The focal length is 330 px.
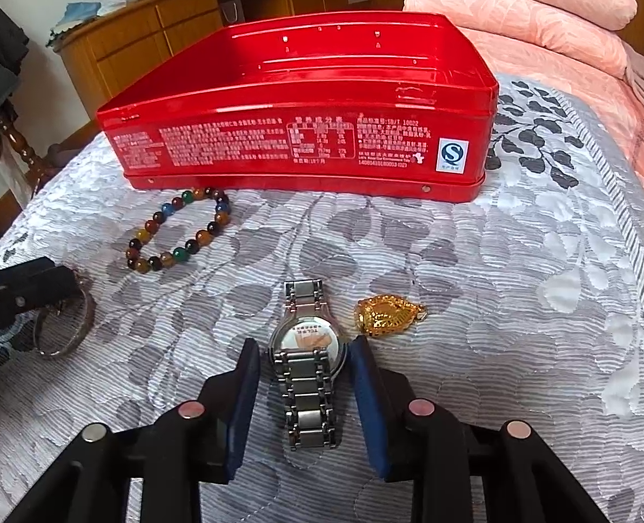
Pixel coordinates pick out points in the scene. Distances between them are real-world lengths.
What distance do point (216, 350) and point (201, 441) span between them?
68 mm

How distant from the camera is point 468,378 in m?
0.113

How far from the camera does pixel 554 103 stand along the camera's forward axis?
0.254 metres

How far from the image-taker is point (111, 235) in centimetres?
18.8

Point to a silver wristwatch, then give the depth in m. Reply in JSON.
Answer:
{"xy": [308, 358], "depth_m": 0.114}

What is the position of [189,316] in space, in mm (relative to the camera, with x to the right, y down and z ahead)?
(-61, 26, 145)

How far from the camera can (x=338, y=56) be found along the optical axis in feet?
1.035

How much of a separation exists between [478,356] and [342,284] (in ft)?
0.220

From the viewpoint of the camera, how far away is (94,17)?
0.978 m

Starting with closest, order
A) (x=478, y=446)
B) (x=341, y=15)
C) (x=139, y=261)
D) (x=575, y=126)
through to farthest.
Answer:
(x=478, y=446)
(x=139, y=261)
(x=575, y=126)
(x=341, y=15)

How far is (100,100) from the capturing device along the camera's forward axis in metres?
1.209

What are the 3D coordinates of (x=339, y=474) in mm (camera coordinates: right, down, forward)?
(7, 73, 97)

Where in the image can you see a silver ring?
(65, 326)

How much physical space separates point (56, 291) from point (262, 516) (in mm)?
150

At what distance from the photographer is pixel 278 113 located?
0.152 metres

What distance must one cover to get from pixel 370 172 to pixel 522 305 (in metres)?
0.101

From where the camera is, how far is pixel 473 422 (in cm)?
10.2

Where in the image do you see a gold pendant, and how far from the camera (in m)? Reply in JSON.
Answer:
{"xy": [389, 318], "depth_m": 0.130}

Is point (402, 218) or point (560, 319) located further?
point (402, 218)

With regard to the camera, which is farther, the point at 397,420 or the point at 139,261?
the point at 139,261
